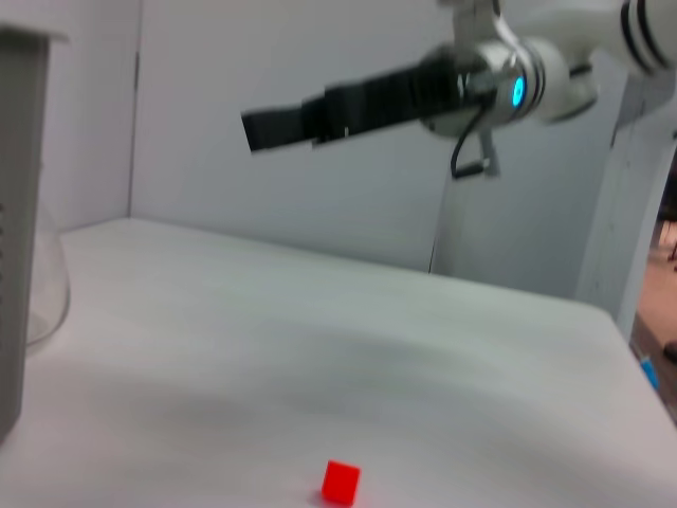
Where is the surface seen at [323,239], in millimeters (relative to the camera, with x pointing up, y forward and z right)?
(24, 809, -11)

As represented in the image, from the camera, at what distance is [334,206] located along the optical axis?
79.7 cm

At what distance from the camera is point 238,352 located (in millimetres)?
463

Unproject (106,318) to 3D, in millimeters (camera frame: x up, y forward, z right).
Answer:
(-45, 494, -172)

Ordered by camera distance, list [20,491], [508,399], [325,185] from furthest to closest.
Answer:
[325,185] > [508,399] > [20,491]

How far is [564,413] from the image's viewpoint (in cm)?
43.9

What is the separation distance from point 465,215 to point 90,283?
17.11 inches

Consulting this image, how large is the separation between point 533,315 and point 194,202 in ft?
1.435

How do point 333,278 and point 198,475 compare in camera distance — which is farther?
point 333,278

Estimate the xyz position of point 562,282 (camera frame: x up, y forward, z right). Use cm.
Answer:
(-2.8, 78.0, 27.7)

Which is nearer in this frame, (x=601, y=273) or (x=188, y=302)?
(x=188, y=302)

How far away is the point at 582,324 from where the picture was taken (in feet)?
2.112

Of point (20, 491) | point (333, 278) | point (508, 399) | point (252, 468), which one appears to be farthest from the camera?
point (333, 278)

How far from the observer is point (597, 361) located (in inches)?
21.48

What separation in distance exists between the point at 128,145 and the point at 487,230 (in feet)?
1.497

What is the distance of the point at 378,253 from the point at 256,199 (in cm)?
16.8

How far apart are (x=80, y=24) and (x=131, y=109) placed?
0.139 m

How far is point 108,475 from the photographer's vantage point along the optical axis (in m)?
0.304

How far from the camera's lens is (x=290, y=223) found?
2.663ft

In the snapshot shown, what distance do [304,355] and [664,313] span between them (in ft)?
10.952

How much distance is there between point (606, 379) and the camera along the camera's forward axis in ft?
1.664

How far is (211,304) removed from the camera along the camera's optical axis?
556 mm

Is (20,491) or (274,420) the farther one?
(274,420)
